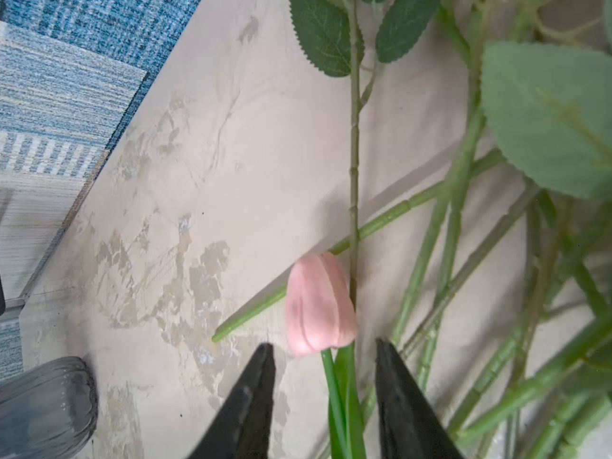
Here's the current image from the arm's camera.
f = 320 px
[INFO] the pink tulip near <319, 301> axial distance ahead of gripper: 3.9 centimetres
